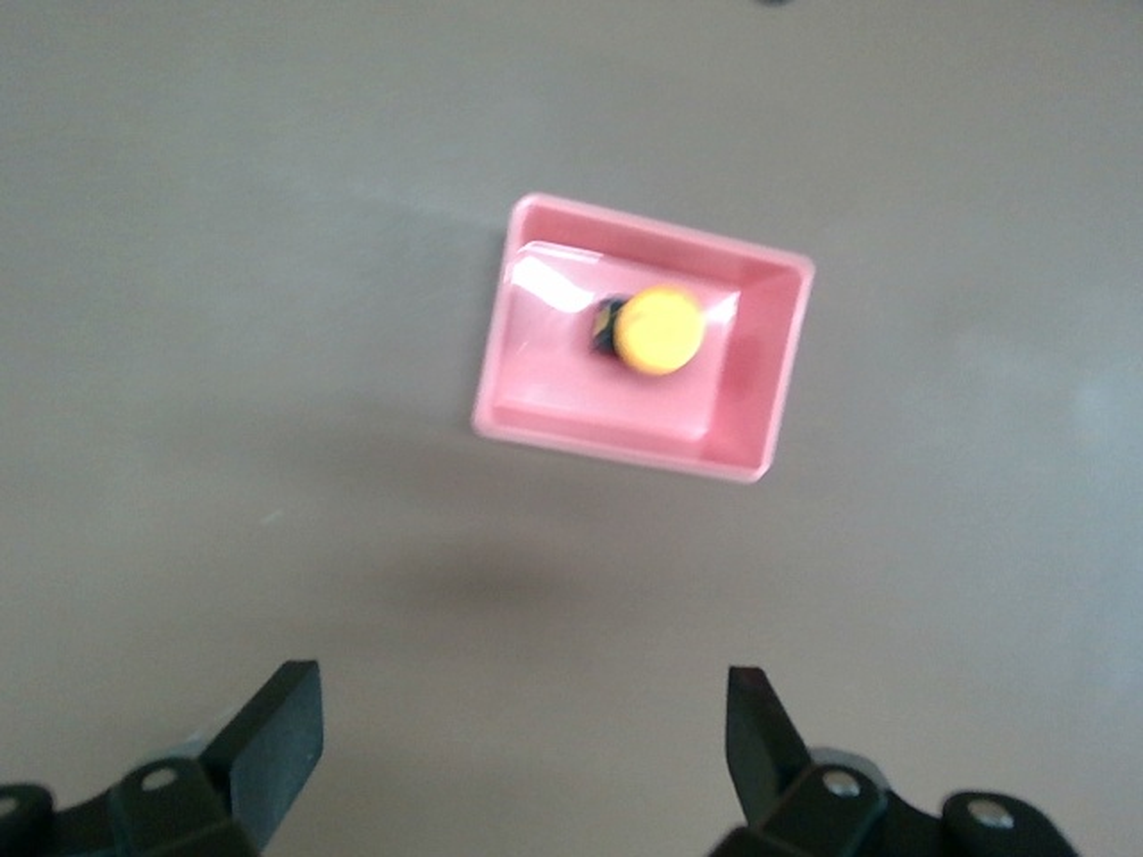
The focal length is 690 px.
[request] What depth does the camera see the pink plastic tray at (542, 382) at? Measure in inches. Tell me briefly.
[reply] 15.2 inches.
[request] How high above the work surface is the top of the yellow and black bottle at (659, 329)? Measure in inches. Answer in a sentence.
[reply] It reaches 3.2 inches.
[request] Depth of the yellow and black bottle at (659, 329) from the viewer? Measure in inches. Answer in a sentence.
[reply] That's 12.2 inches.
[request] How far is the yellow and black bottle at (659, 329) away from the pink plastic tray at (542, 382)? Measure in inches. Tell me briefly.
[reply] Just about 3.8 inches.
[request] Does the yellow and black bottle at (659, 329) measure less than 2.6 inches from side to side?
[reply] yes
